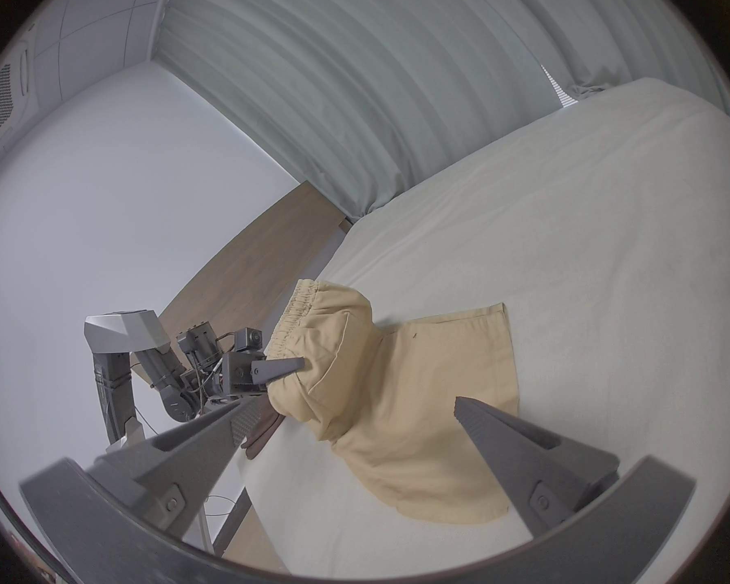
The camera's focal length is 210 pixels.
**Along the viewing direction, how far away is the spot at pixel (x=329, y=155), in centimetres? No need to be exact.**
Estimated at 119 centimetres.

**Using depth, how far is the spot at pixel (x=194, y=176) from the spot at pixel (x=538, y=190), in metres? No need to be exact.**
It's about 1.55 metres.

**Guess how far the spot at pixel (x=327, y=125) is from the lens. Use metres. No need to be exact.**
Close to 1.02 metres.

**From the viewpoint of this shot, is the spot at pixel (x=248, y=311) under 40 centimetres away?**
No.

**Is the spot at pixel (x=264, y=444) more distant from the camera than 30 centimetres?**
Yes.

